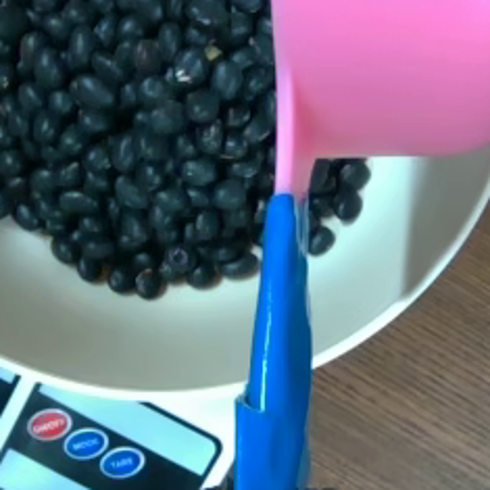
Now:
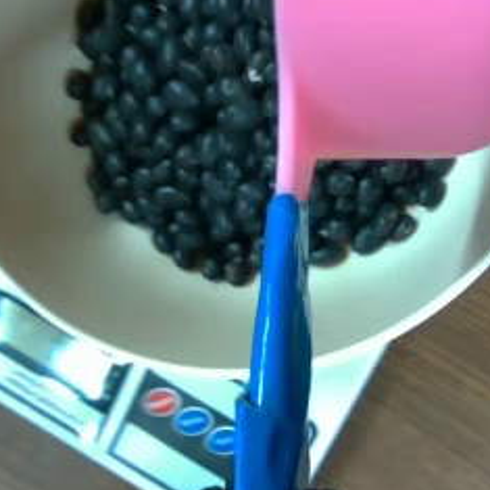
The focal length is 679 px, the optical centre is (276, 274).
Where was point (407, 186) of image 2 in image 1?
[323, 198]
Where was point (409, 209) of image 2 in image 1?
[325, 221]
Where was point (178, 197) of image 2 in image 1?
[85, 202]
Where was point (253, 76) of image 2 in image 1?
[181, 76]
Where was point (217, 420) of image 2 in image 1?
[114, 441]
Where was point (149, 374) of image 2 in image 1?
[35, 395]
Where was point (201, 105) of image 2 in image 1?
[116, 104]
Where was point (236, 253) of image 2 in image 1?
[146, 264]
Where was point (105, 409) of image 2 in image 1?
out of view
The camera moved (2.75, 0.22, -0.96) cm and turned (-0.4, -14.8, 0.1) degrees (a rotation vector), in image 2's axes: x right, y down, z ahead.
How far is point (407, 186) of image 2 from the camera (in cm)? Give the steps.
In image 1: (323, 198)
Lens distortion: small
With the camera's turn undone = (323, 198) rotated by (0.4, 14.8, -0.1) degrees = (507, 189)
Shift in x = 507 - 407 = 100 px
Pixels from centre = 507 - 276 = 231 px
Depth = (focal length · move right - pixels from centre · move ahead) / shift = (679 · 2.75 - 231 · (-0.96)) / 100 = (1867.25 - (-221.76)) / 100 = 2089.01 / 100 = 20.9 cm
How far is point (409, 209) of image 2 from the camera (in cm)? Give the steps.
In image 1: (325, 221)
Lens distortion: small
With the camera's turn undone = (325, 221) rotated by (0.4, 14.8, -0.1) degrees = (509, 213)
Shift in x = 509 - 409 = 100 px
Pixels from centre = 509 - 276 = 233 px
Depth = (focal length · move right - pixels from centre · move ahead) / shift = (679 · 2.75 - 233 · (-0.96)) / 100 = (1867.25 - (-223.68)) / 100 = 2090.93 / 100 = 20.9 cm
